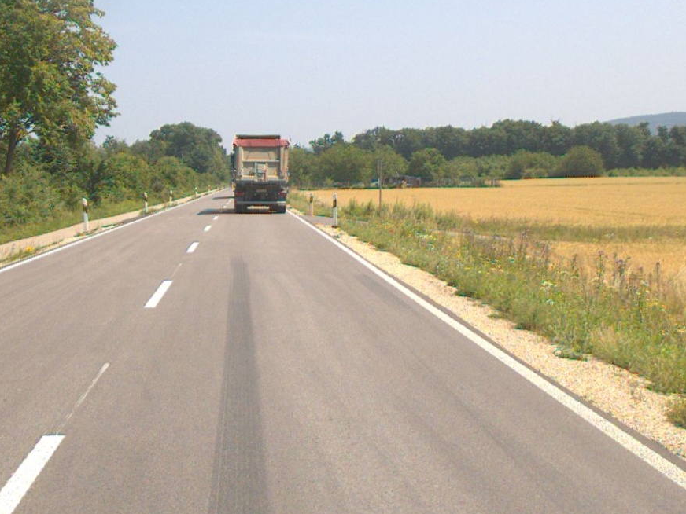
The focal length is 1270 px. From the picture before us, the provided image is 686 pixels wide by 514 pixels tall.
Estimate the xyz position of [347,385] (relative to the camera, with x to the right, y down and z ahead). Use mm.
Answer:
(27, 924, 9696)

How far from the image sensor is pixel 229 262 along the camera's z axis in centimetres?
2387

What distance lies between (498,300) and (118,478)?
10.9 m

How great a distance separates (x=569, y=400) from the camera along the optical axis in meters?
9.21

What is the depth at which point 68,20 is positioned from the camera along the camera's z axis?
7239 centimetres

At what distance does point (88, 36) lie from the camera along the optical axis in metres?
72.9

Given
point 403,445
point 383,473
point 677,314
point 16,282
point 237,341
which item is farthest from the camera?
point 16,282

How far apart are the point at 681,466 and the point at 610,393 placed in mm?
2765

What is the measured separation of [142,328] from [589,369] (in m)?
4.70

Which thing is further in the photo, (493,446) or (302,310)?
(302,310)

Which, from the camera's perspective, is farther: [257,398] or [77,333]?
[77,333]

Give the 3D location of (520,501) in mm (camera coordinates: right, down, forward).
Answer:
(865, 1137, 6352)

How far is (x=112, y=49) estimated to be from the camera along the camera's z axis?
74448mm

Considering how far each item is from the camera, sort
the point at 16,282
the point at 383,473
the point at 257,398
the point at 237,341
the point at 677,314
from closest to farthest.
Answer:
the point at 383,473
the point at 257,398
the point at 237,341
the point at 677,314
the point at 16,282

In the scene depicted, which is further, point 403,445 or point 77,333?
point 77,333

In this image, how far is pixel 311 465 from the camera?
6.97m

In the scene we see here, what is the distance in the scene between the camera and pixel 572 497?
6498 mm

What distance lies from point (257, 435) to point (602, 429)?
2.19 metres

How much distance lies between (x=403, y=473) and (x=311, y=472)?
49cm

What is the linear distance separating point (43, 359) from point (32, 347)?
824mm

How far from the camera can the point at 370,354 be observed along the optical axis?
11474 mm

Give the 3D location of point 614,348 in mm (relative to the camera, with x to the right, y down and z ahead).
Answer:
(2570, 824, 12281)

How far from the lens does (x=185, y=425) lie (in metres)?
8.10
